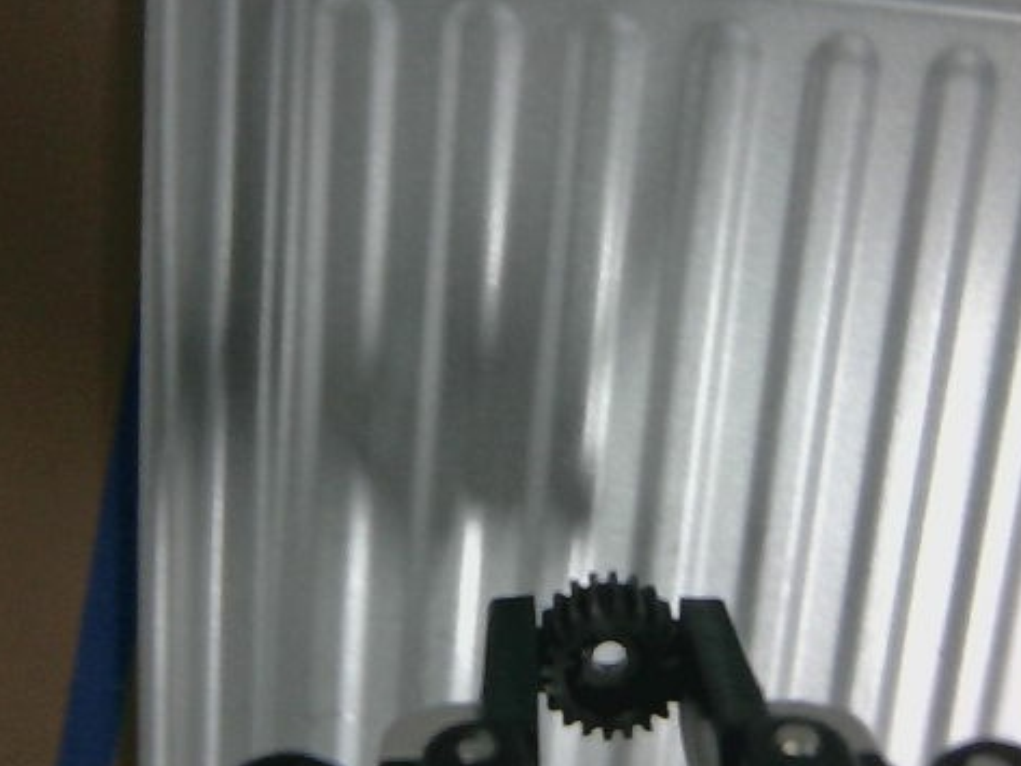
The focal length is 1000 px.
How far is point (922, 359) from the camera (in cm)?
17.8
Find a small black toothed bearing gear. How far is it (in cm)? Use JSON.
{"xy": [607, 637], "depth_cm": 14.1}
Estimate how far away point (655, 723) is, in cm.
12.9
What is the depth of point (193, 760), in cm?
18.2
